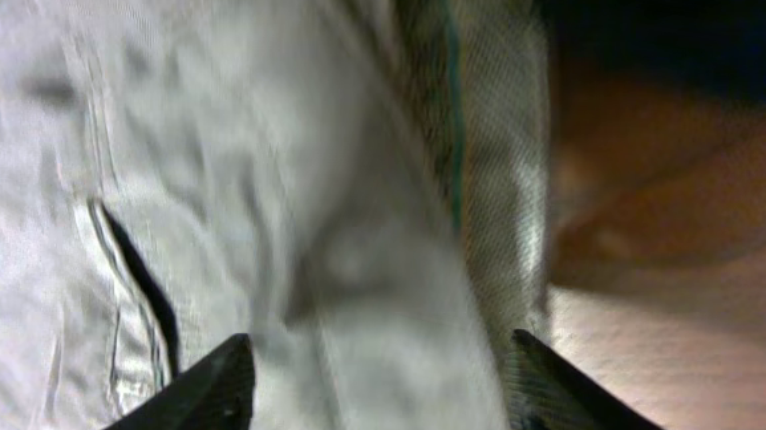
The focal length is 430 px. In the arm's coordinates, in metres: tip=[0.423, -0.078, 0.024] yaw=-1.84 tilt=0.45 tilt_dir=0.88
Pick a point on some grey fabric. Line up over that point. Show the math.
Grey fabric: pixel (178, 102)
Where the gripper would land: (426, 300)
Offset right in the picture ≈ -0.087 m
Offset up in the picture ≈ 0.057 m
Picture right, in the arm's axes = (cos(yaw), sin(yaw)) = (cos(-1.84), sin(-1.84)) = (-0.266, -0.964)
Picture up, in the arm's axes = (-sin(yaw), cos(yaw)) = (0.964, -0.266)
Move = offset right × picture right + offset up × picture up = -0.087 × (-0.266, -0.964) + 0.057 × (0.964, -0.266) = (0.078, 0.069) m
Goal = tip + move = (0.423, -0.078) + (0.078, 0.069) = (0.501, -0.009) m
Distance to move = √(0.078² + 0.069²) = 0.104 m
Lined up to begin with (within 0.02 m)? 0.104 ≥ 0.02, so no
